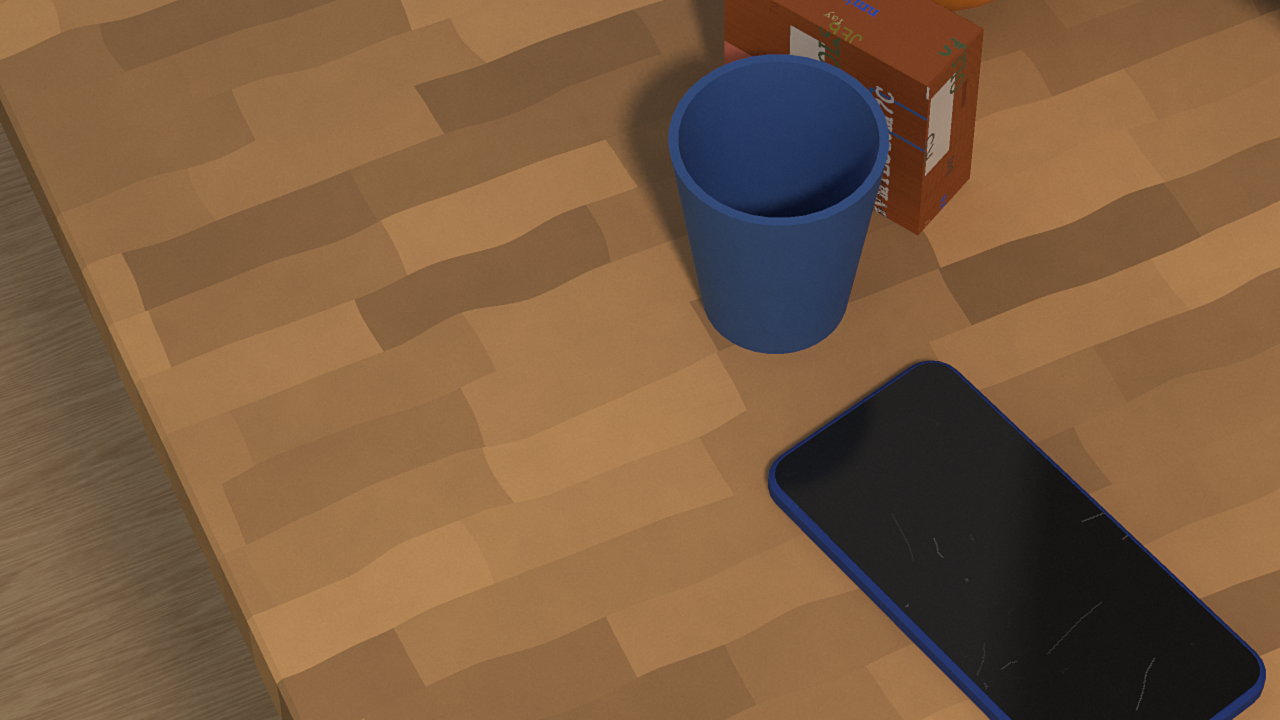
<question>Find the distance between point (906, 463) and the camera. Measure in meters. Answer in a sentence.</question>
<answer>Measured from the camera, point (906, 463) is 1.106 m away.</answer>
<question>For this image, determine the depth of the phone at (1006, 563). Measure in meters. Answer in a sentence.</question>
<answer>The picture puts the phone at (1006, 563) at a depth of 1.084 m.</answer>
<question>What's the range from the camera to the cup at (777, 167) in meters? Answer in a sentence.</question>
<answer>The distance from the camera to the cup at (777, 167) is 1.141 m.</answer>
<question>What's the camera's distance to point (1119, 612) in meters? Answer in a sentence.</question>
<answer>The range from the camera to point (1119, 612) is 1.073 m.</answer>
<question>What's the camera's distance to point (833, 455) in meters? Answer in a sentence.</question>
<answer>Relative to the camera, point (833, 455) sits at a depth of 1.108 m.</answer>
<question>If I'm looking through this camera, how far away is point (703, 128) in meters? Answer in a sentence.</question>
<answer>The distance from the camera to point (703, 128) comes out to 1.113 m.</answer>
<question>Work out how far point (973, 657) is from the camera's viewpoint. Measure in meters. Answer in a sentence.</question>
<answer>Point (973, 657) appears at a camera distance of 1.065 m.</answer>
